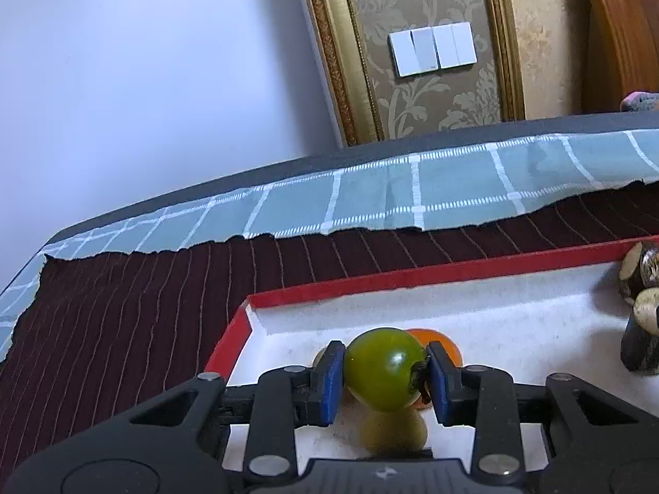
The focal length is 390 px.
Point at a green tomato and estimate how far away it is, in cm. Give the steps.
Position in the image: (381, 357)
Edge pixels: (376, 410), (389, 328)
Size in the image = sqrt((389 - 376)^2 + (410 - 328)^2) = 83 px
Real size ≈ 3.1 cm
Depth = focal length * real size / size in the image = 390 * 3.1 / 83 = 14.6 cm
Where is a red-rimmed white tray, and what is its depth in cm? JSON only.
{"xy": [532, 315], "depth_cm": 22.5}
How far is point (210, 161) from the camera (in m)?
0.78
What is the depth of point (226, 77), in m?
0.70
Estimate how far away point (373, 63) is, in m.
0.68
